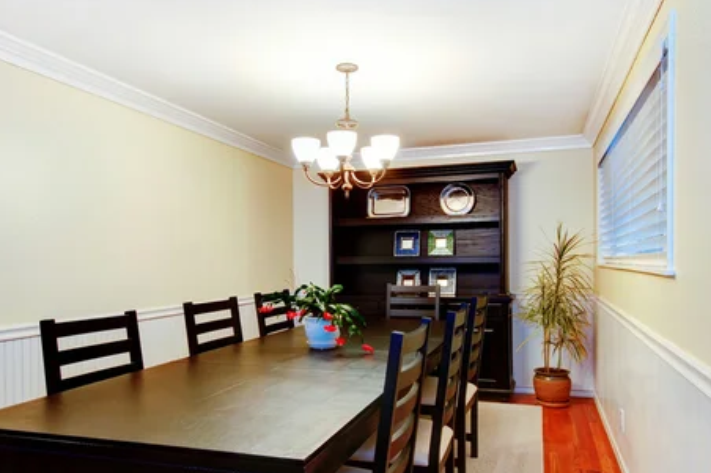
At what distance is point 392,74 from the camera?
10.5 feet

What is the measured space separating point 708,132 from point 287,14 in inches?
70.4

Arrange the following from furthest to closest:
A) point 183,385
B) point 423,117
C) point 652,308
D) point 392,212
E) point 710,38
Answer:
point 392,212
point 423,117
point 652,308
point 183,385
point 710,38

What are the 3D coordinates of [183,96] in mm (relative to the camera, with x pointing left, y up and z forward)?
(1152, 935, 3638)

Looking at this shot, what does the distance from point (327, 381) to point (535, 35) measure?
1.97 meters

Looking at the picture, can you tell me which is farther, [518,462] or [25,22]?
[518,462]

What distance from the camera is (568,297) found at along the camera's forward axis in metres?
4.64

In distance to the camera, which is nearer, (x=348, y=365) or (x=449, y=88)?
(x=348, y=365)

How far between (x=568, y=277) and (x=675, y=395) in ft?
9.46

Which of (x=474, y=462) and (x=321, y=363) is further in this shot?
(x=474, y=462)

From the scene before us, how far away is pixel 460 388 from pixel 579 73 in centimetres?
200

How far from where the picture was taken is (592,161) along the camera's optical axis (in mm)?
4725

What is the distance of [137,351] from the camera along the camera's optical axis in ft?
7.41

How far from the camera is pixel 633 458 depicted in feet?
8.48

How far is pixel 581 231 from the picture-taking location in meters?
4.72

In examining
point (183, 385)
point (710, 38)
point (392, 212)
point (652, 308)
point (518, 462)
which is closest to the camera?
point (710, 38)

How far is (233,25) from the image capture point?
2.59 m

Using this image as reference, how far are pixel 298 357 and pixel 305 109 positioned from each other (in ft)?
7.03

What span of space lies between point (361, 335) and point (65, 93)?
2171mm

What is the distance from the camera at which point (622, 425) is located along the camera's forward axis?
292 centimetres

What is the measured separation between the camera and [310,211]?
572cm

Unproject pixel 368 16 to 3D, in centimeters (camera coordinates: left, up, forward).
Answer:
(-6, 101, 248)

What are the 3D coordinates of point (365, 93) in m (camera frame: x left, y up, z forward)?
(-0.07, 0.95, 3.56)
